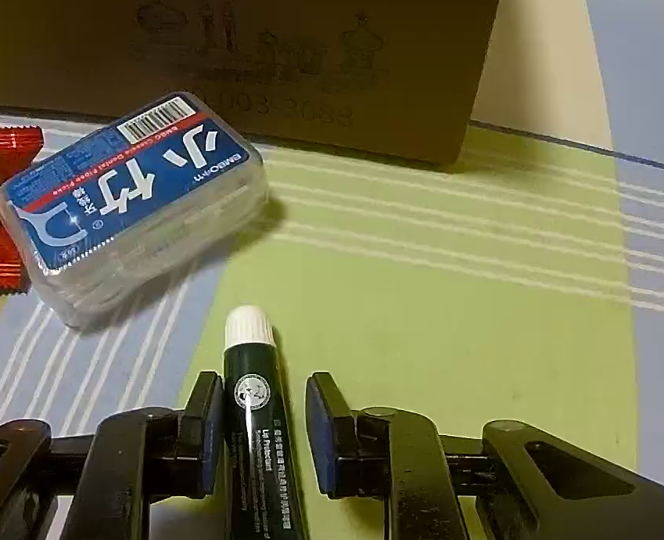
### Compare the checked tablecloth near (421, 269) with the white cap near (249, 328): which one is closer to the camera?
Looks like the white cap.

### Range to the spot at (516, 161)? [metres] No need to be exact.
The spot at (516, 161) sits about 0.23 m away.

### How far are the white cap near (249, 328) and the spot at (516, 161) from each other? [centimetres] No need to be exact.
13 cm or so.

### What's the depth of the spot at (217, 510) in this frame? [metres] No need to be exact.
It's roughly 0.14 m from the lens.

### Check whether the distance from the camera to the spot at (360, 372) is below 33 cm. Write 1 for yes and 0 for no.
1

